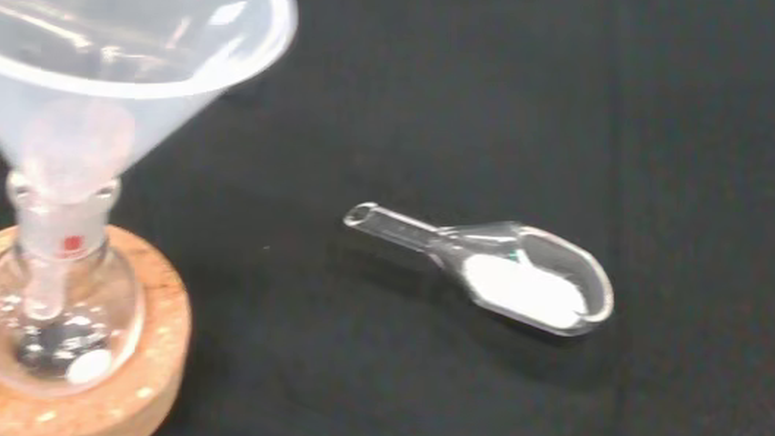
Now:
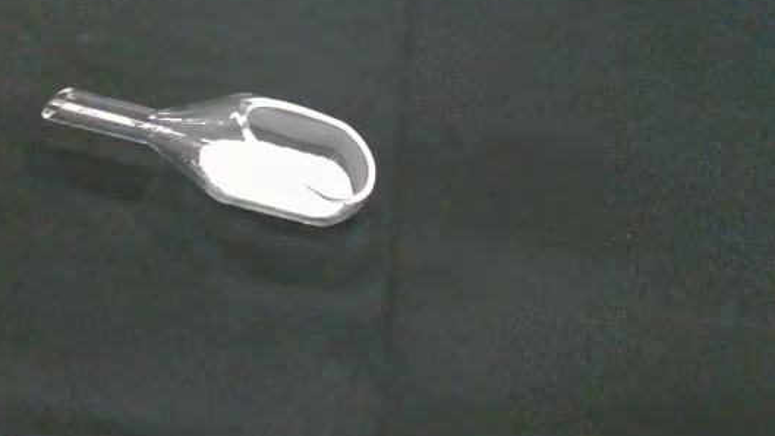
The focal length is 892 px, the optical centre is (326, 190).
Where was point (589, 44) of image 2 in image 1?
[766, 196]
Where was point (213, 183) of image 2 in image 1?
[478, 291]
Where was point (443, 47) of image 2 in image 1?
[645, 188]
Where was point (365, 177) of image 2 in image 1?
[602, 300]
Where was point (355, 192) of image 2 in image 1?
[592, 310]
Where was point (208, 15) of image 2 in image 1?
[454, 144]
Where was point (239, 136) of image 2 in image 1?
[504, 256]
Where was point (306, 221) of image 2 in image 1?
[554, 331]
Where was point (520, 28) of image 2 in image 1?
[708, 177]
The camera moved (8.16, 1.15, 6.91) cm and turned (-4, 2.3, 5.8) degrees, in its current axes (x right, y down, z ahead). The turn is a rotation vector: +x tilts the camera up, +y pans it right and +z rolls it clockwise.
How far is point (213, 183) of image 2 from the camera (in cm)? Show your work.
Match in image 1: (478, 291)
Lens distortion: small
Corrected for the turn = (478, 291) rotated by (4, -2.3, -5.8) degrees = (447, 214)
Shift in x = 447 − 213 = 234 px
Pixels from centre = 447 − 326 = 121 px
Depth = (focal length × move right − pixels from centre × move ahead) ÷ shift = (892 × 8.16 − 121 × 6.91) ÷ 234 = (7278.72 − 836.11) ÷ 234 = 6442.61 ÷ 234 = 27.5 cm
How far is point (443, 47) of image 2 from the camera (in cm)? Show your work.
Match in image 1: (645, 188)
Lens distortion: small
Corrected for the turn = (645, 188) rotated by (4, -2.3, -5.8) degrees = (601, 96)
Shift in x = 601 − 443 = 158 px
Pixels from centre = 601 − 326 = 275 px
Depth = (focal length × move right − pixels from centre × move ahead) ÷ shift = (892 × 8.16 − 275 × 6.91) ÷ 158 = (7278.72 − 1900.25) ÷ 158 = 5378.47 ÷ 158 = 34.0 cm
